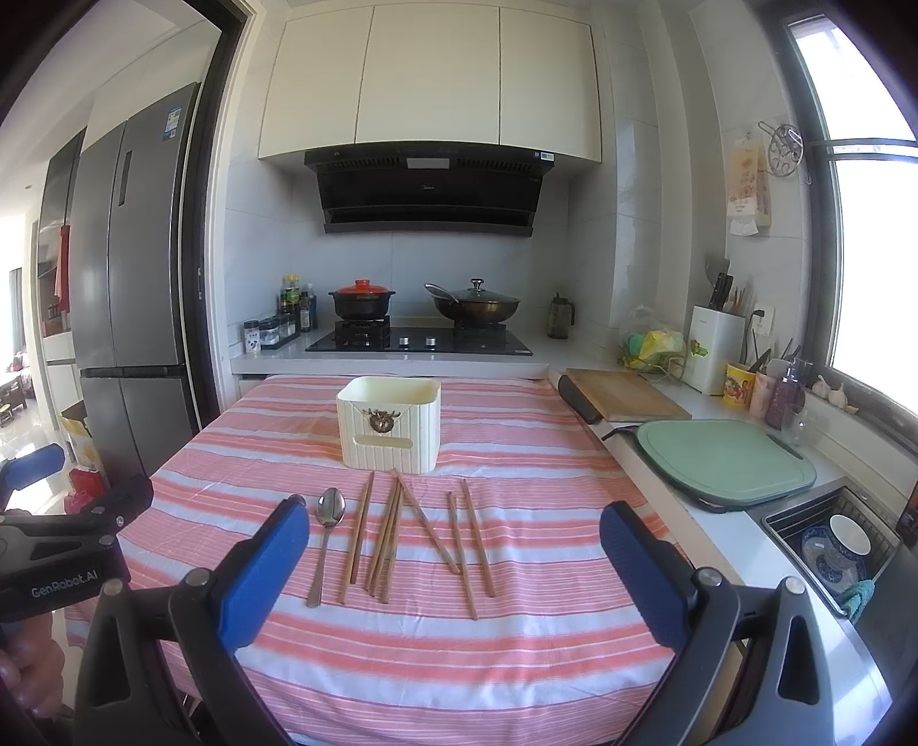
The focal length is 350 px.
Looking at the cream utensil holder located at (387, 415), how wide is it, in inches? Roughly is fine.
6 inches
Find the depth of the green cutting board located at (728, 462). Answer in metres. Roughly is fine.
0.46 metres
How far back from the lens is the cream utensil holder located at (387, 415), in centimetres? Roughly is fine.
53 centimetres
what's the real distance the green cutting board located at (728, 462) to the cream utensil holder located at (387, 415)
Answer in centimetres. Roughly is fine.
58 centimetres
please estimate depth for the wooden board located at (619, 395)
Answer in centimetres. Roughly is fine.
74 centimetres
